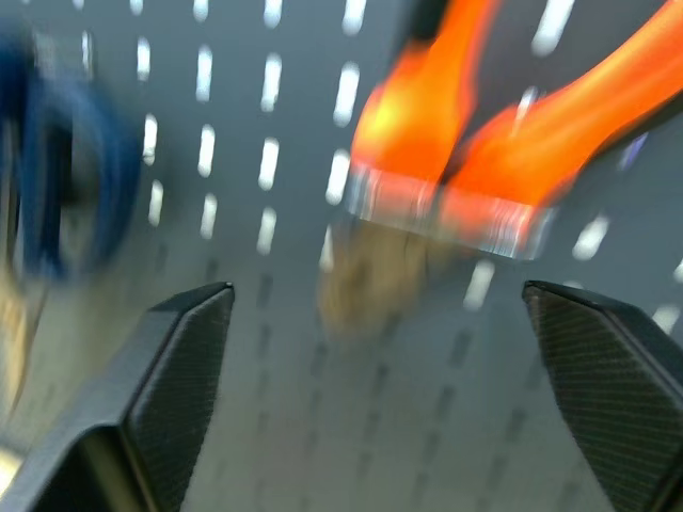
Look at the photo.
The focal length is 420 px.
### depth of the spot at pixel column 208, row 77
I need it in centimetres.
Roughly 12.8 centimetres.

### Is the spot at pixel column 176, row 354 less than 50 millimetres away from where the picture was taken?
No.

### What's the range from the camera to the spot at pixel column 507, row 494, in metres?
That's 0.144 metres.

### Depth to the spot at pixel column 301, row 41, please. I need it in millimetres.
It's roughly 116 millimetres from the lens.

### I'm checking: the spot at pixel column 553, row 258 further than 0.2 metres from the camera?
No.

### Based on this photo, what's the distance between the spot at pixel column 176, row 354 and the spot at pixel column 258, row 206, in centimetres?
~7.3 centimetres

